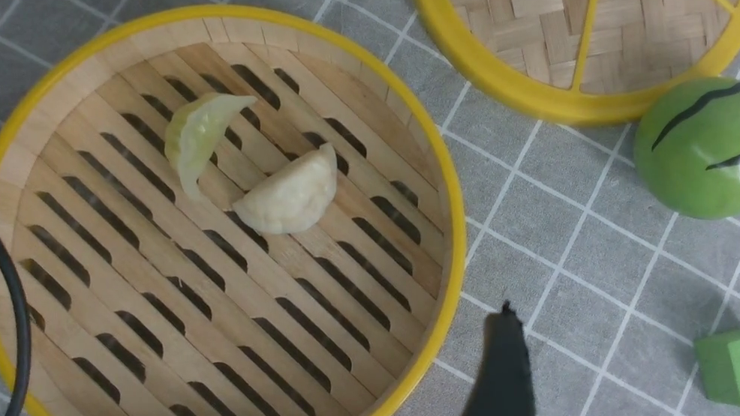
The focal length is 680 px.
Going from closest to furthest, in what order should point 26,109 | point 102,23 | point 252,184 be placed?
point 26,109 → point 252,184 → point 102,23

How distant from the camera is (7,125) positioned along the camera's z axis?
317 millimetres

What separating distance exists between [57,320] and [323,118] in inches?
6.35

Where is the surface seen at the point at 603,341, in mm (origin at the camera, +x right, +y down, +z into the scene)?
(131, 75, 377)

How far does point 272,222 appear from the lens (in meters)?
0.34

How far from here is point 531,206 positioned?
38.7cm

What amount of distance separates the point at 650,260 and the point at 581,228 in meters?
0.04

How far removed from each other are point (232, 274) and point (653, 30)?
0.27 metres

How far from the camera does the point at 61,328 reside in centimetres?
33.3

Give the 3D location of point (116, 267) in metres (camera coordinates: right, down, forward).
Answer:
(-0.123, 0.029, 0.340)

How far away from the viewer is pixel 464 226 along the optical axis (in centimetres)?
32.4

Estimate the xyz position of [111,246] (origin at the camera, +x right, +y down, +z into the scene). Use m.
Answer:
(-0.126, 0.019, 0.341)

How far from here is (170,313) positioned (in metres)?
0.34

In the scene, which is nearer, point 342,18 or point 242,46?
point 242,46

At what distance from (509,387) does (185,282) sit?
0.28m

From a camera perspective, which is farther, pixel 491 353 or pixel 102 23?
pixel 102 23

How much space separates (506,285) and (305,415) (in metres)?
0.13

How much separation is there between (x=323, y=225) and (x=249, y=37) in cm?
10.3

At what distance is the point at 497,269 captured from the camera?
0.38 m

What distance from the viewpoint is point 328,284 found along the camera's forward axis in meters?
0.35

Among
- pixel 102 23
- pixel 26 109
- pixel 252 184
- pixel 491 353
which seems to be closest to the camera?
pixel 491 353

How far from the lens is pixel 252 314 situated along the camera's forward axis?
0.34 m

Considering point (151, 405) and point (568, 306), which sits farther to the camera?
point (568, 306)
